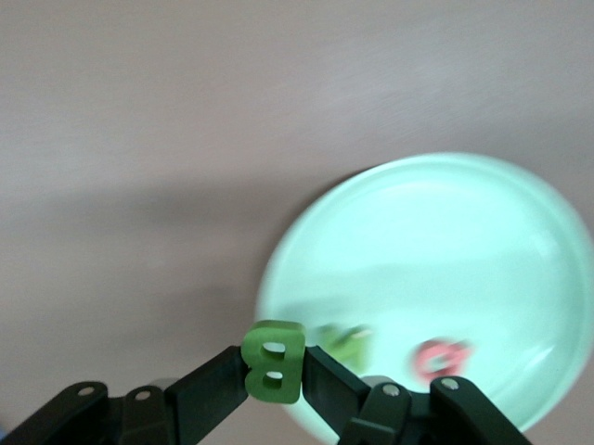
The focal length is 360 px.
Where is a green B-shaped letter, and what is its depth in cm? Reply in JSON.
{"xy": [273, 347], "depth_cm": 14.5}
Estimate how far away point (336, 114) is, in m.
0.213
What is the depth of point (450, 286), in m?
0.229
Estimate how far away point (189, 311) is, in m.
0.239
